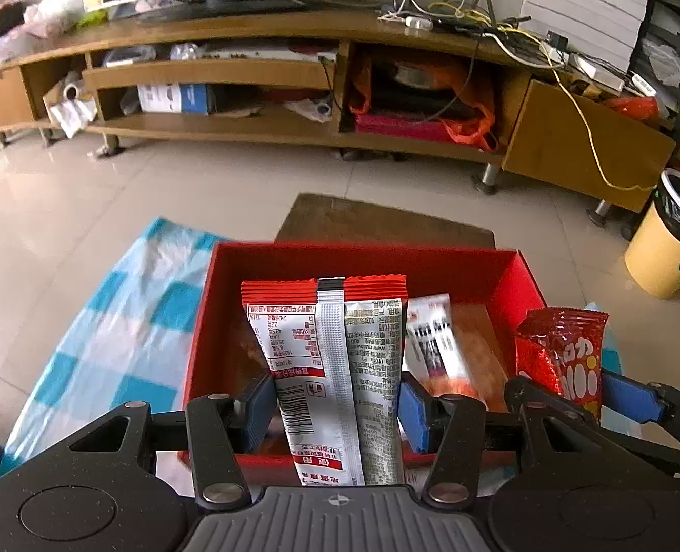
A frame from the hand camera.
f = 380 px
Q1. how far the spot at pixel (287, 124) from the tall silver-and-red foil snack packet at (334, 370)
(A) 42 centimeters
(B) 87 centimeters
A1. (B) 87 centimeters

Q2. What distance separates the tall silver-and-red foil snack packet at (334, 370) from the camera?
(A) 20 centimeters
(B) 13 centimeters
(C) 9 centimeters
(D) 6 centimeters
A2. (B) 13 centimeters

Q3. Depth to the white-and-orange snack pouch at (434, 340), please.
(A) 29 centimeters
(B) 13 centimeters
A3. (A) 29 centimeters

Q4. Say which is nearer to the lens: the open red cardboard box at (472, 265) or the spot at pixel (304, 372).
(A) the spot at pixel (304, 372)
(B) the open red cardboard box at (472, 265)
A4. (A) the spot at pixel (304, 372)

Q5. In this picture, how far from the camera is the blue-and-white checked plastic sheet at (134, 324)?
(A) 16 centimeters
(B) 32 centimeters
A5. (B) 32 centimeters

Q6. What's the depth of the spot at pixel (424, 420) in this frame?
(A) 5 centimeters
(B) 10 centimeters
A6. (B) 10 centimeters

